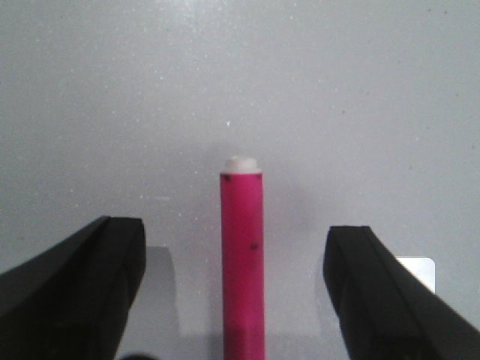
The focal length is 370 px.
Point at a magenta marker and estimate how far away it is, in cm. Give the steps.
Position in the image: (241, 180)
Edges: (222, 258), (262, 258)
Apparent span = 262 − 222 = 40 px
Real span ≈ 1.5 cm
Depth = focal length × real span / apparent span = 370 × 1.5 / 40 = 13.9 cm
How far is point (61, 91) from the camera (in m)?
0.145
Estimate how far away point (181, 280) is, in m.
0.147
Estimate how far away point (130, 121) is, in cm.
14.6
